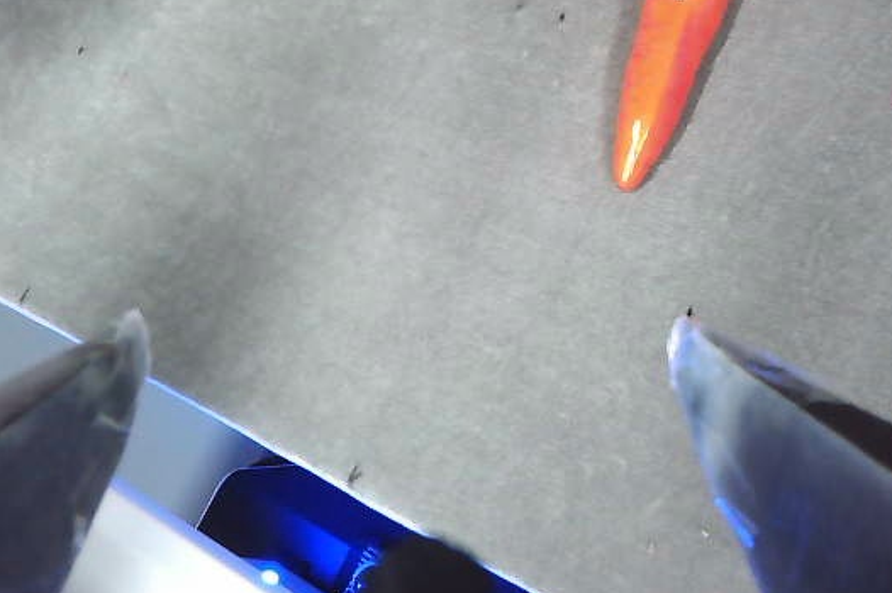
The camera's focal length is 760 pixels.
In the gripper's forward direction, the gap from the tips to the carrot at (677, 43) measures two hundred twenty-nine millimetres.
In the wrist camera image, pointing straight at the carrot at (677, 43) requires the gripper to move up.
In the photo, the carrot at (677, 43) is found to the right of the gripper.
